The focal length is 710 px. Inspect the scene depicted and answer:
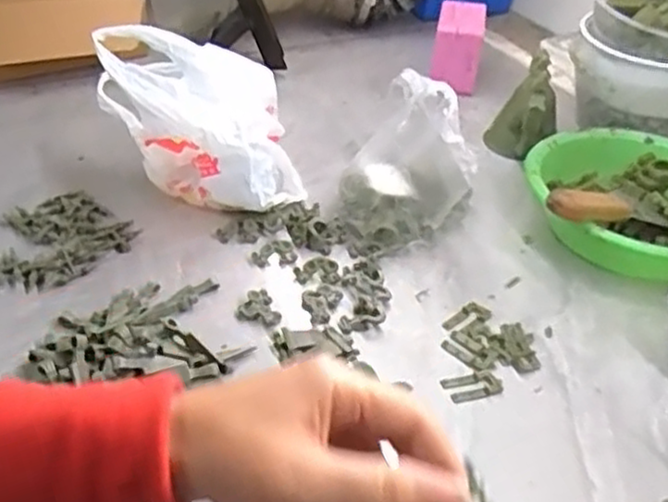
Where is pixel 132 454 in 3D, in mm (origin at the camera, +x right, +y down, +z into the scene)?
(-86, 86, 301)

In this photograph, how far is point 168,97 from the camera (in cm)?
62.1

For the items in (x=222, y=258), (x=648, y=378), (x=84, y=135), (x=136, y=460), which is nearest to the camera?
(x=136, y=460)

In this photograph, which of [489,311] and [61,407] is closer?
[61,407]

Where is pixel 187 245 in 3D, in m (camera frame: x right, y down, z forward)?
(-0.142, -0.005, 0.678)

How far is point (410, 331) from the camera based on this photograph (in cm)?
61.4

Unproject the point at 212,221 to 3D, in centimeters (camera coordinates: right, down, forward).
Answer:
(-12.3, -2.9, 70.8)

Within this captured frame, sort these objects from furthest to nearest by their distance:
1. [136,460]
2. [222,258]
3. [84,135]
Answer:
[84,135] > [222,258] > [136,460]

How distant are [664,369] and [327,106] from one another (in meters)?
0.500

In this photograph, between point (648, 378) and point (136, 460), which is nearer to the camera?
point (136, 460)

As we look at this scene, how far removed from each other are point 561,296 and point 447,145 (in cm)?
16.8

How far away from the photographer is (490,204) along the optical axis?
0.783 meters

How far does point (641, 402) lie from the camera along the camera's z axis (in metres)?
0.582

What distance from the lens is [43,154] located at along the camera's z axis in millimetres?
762

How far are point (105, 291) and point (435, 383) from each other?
0.285m

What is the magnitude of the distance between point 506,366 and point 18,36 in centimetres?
73.1

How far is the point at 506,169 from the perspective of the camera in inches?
33.27

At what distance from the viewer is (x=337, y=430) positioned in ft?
1.055

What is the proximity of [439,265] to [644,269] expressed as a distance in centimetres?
16.6

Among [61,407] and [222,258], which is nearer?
[61,407]

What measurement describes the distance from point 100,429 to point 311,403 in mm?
91

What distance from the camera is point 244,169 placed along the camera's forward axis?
25.35 inches

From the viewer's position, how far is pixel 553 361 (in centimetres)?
60.8
